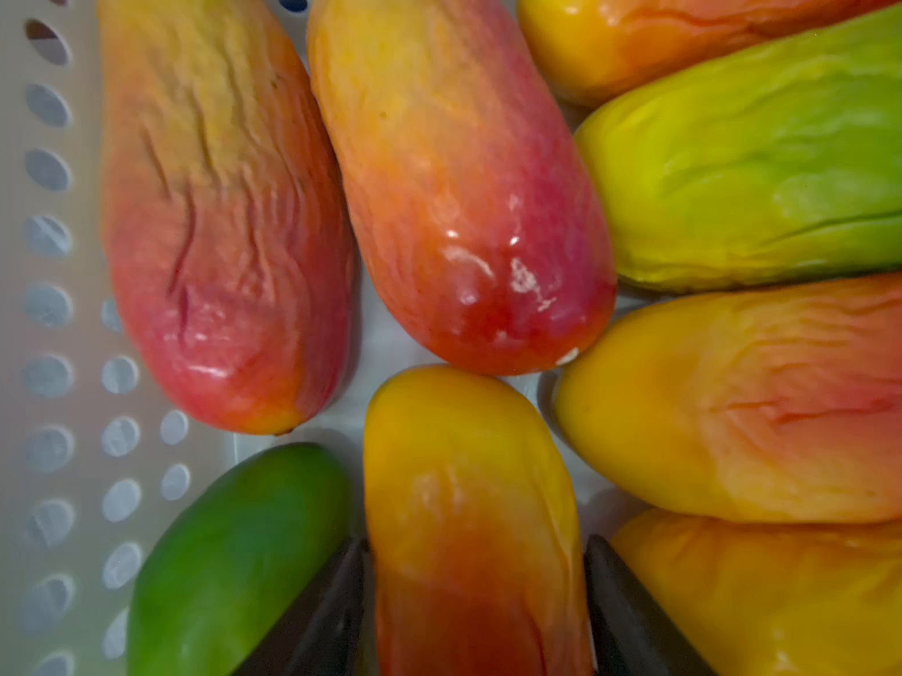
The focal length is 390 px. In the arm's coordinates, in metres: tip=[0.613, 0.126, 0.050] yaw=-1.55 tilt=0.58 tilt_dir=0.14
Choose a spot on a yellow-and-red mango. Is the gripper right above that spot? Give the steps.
Yellow-and-red mango: at (466, 479)
Spot straight below the gripper: (477, 557)
Offset right in the image ≈ -0.001 m
Offset up in the image ≈ 0.022 m
Image right, in the arm's axes = (cos(yaw), sin(yaw)) = (cos(-1.55), sin(-1.55)) = (0.021, -1.000)
Image up, in the arm's axes = (-sin(yaw), cos(yaw)) = (1.000, 0.021)
Move = offset right × image right + offset up × image up = -0.001 × (0.021, -1.000) + 0.022 × (1.000, 0.021) = (0.022, 0.001) m
Target = tip + move = (0.613, 0.126) + (0.022, 0.001) = (0.635, 0.127) m
Distance to move = √(0.022² + 0.001²) = 0.022 m
Lined up (within 0.02 m)? 0.022 ≥ 0.02, so no
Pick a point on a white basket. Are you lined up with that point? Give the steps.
White basket: at (46, 383)
Spot straight below the gripper: (477, 557)
Offset right in the image ≈ -0.093 m
Offset up in the image ≈ 0.039 m
Image right, in the arm's axes = (cos(yaw), sin(yaw)) = (cos(-1.55), sin(-1.55)) = (0.021, -1.000)
Image up, in the arm's axes = (-sin(yaw), cos(yaw)) = (1.000, 0.021)
Move = offset right × image right + offset up × image up = -0.093 × (0.021, -1.000) + 0.039 × (1.000, 0.021) = (0.037, 0.094) m
Target = tip + move = (0.613, 0.126) + (0.037, 0.094) = (0.650, 0.220) m
Distance to move = √(0.037² + 0.094²) = 0.101 m
Lined up (within 0.02 m)? 0.101 ≥ 0.02, so no
